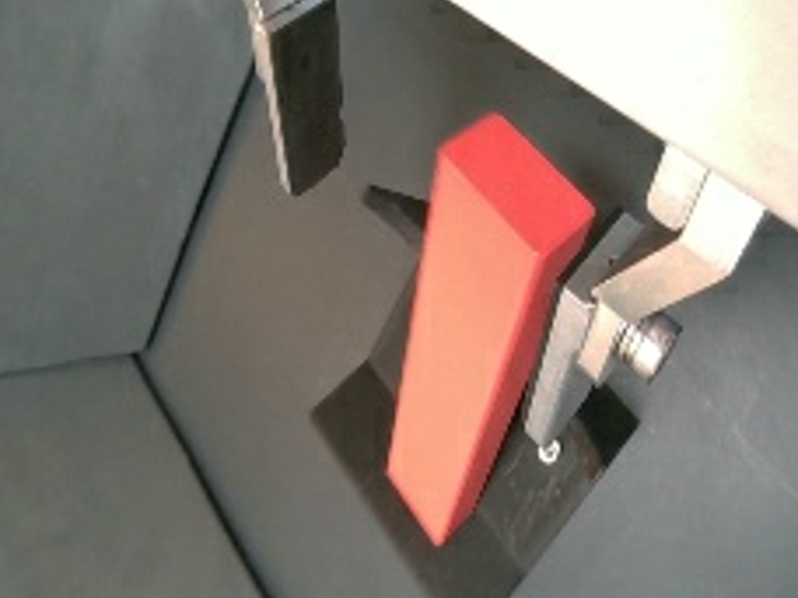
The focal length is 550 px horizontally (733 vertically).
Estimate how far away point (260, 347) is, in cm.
35.7
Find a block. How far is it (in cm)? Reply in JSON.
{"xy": [502, 225], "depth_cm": 14.8}
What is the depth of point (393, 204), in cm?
22.1
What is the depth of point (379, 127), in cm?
29.9
